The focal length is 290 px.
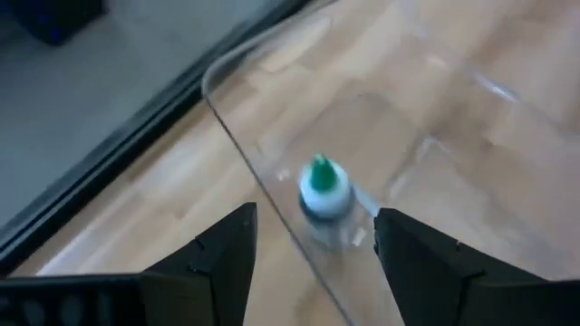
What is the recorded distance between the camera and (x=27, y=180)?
1478mm

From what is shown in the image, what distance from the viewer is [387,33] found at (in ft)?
1.165

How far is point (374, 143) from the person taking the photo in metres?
0.284

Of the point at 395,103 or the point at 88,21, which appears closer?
the point at 395,103

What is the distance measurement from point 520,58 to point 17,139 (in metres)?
2.219

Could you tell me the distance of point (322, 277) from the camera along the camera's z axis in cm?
23.3

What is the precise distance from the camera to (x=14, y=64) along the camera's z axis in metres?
1.960

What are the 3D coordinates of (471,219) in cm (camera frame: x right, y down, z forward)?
(14.5, 4.3, 23.6)

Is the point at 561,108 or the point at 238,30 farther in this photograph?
the point at 238,30

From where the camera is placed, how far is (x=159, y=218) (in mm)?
282

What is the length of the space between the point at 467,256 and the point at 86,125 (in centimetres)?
194.6

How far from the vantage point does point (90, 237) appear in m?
0.285

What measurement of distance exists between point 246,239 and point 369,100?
0.260 metres

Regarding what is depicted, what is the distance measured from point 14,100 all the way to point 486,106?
2455mm

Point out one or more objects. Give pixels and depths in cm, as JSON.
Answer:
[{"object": "green-capped bottle", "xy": [323, 185], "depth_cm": 15.8}, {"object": "tub", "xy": [271, 189], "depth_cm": 27.8}]

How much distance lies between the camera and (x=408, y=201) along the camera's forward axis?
0.825 ft

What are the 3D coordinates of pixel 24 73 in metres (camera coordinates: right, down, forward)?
(-1.753, -0.603, 1.897)

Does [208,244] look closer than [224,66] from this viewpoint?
Yes
